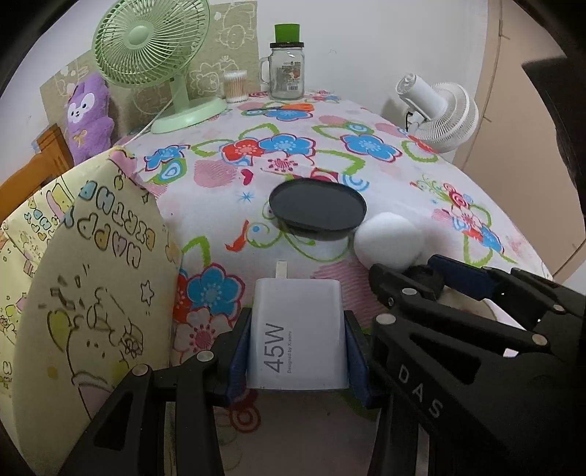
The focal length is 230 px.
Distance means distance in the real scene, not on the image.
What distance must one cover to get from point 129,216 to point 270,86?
463 mm

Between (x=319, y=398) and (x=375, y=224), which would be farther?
(x=375, y=224)

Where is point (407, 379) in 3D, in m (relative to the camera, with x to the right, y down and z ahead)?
(0.032, 0.035, 0.050)

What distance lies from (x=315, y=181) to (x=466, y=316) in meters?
0.152

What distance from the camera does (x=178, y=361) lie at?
0.111 meters

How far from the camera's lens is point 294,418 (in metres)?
0.095

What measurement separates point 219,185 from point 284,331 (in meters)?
0.166

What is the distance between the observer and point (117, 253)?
74mm

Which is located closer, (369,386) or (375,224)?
(369,386)

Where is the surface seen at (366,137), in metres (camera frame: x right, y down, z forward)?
(0.103, -0.169, 0.280)

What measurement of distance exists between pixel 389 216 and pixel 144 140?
1.457 ft

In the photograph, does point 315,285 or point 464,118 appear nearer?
point 315,285

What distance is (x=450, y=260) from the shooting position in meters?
0.125

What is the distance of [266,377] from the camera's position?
0.085 meters

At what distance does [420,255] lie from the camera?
154 mm

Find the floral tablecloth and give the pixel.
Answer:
[366,175]

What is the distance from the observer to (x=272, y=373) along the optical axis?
8.6cm

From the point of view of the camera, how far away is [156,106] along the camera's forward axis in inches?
15.20

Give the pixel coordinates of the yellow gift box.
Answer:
[92,293]
